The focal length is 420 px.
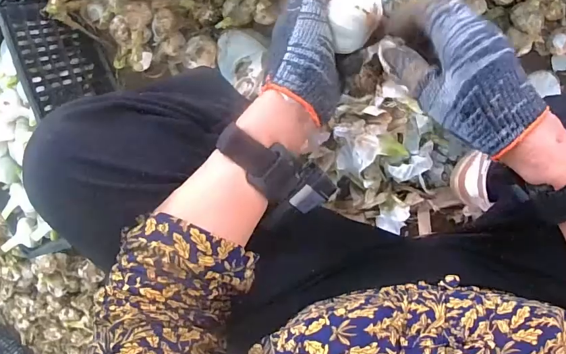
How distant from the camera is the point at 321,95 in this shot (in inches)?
11.97

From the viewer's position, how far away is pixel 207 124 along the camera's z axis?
376 mm

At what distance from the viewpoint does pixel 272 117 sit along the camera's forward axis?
0.29m

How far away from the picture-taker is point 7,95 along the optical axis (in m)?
0.61

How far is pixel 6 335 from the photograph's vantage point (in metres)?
1.31

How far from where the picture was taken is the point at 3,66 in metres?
0.60

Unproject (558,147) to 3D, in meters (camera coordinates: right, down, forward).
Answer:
(0.186, -0.012, 0.236)

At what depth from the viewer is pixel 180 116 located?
1.182 ft

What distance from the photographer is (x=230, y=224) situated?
301 millimetres

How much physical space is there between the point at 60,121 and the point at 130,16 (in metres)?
0.40

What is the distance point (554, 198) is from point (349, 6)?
0.683 ft

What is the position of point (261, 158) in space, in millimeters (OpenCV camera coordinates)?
(-15, -13, 296)

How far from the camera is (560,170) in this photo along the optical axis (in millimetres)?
234

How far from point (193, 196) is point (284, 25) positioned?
0.468 ft

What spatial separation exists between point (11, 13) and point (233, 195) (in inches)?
23.52

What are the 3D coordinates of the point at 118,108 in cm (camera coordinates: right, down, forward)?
(-14.0, -5.4, 33.0)
